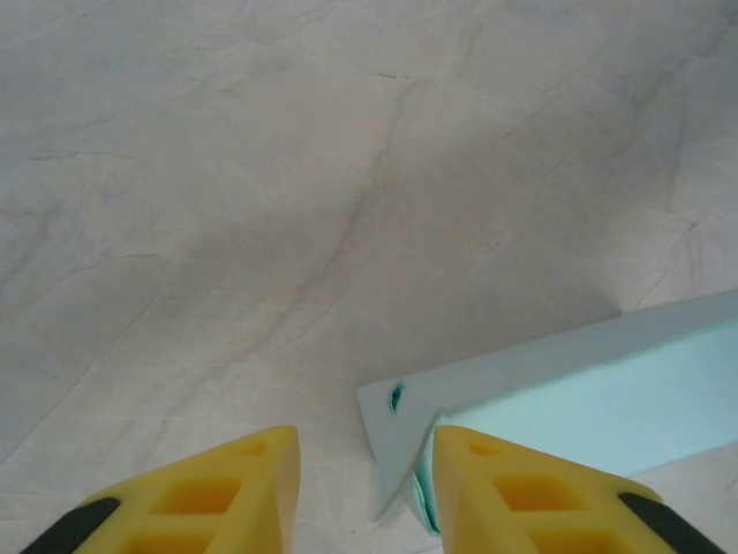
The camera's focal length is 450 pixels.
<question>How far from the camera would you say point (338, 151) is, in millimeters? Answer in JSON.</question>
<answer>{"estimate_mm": 249}</answer>
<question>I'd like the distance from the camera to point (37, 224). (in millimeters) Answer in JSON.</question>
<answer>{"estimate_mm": 223}</answer>
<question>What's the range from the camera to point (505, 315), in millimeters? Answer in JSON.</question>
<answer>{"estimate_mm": 243}</answer>
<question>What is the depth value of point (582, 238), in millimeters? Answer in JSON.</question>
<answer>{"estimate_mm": 256}</answer>
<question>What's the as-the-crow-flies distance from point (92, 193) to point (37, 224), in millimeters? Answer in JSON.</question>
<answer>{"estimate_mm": 30}</answer>
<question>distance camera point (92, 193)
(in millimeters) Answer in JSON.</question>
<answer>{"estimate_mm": 229}</answer>
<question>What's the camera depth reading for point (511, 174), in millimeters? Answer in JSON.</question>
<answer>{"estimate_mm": 259}</answer>
